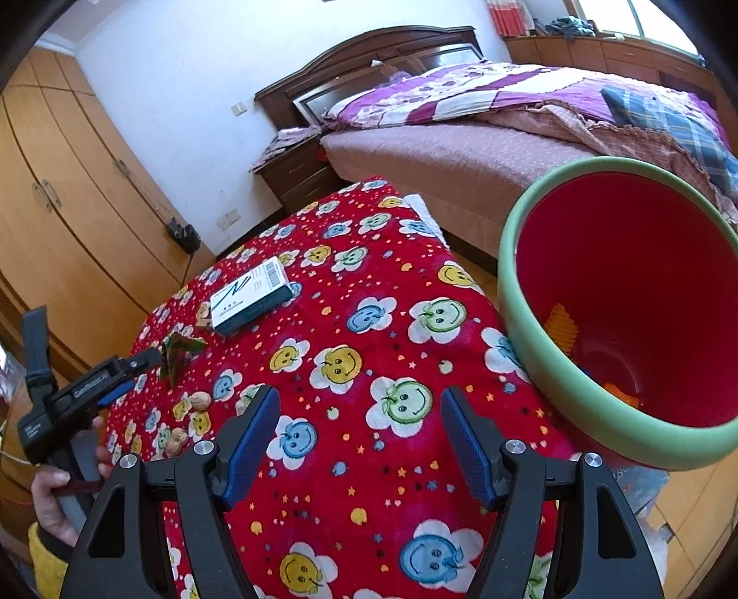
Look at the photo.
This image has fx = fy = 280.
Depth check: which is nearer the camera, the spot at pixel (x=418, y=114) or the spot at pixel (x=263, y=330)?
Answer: The spot at pixel (x=263, y=330)
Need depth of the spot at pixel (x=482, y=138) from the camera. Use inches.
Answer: 24.1 inches
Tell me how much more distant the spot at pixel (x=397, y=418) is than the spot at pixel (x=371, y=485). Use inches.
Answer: 0.8 inches
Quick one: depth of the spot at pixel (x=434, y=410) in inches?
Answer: 5.5 inches
